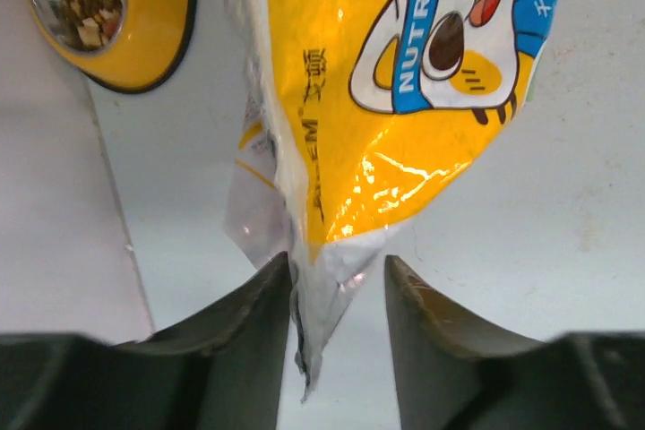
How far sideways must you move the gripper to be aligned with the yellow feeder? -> Should be 8.3 inches to the left.
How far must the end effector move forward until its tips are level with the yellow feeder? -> The yellow feeder: 11.7 inches.
